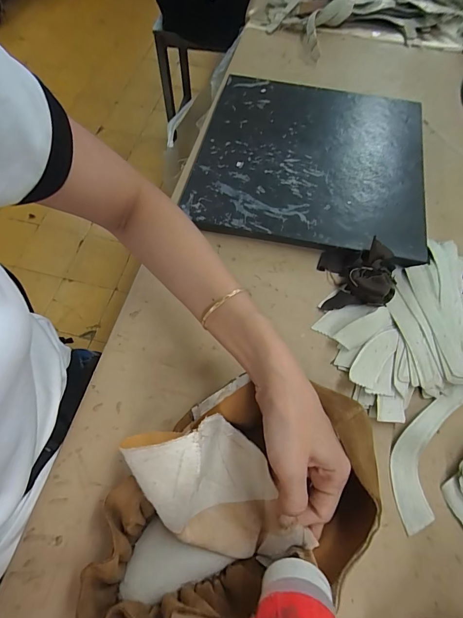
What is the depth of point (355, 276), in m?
0.38
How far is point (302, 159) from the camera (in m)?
0.47
